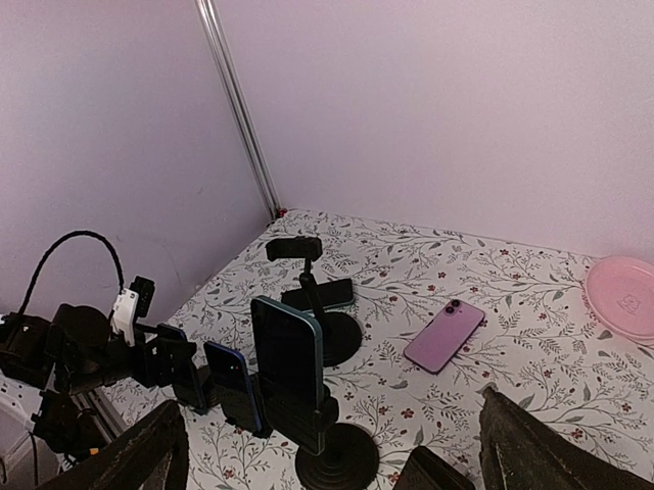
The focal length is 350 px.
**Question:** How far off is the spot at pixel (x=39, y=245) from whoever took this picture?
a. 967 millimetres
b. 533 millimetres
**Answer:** b. 533 millimetres

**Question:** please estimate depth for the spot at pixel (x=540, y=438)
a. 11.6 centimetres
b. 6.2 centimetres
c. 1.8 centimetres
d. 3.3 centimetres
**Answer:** b. 6.2 centimetres

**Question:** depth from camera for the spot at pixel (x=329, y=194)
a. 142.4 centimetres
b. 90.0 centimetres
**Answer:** b. 90.0 centimetres

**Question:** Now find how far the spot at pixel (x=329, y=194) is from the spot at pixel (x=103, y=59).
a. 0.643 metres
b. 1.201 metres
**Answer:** a. 0.643 metres

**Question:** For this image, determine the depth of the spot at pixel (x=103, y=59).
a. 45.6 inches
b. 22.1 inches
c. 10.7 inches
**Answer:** b. 22.1 inches

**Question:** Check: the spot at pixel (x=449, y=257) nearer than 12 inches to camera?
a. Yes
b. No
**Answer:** b. No

